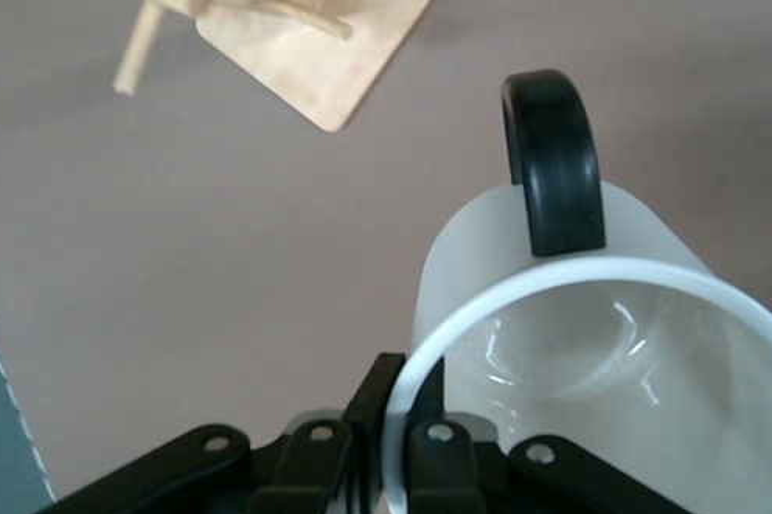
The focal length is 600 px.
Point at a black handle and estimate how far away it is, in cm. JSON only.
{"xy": [552, 159], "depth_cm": 12.4}
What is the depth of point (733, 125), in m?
0.494
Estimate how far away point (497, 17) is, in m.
0.506
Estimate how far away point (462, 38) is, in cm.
51.3
